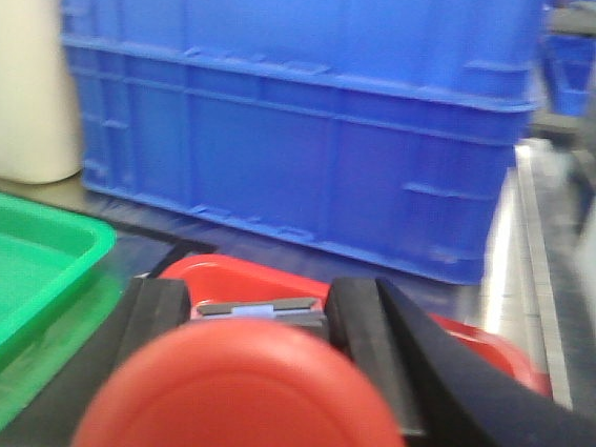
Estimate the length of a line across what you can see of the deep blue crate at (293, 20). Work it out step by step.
Real size ≈ 39.6 cm
Edges: (64, 20), (541, 20)
Apparent size = 541 − 64 = 477 px
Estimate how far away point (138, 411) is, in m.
0.067
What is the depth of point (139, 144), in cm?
51.1
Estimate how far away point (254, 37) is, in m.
0.423
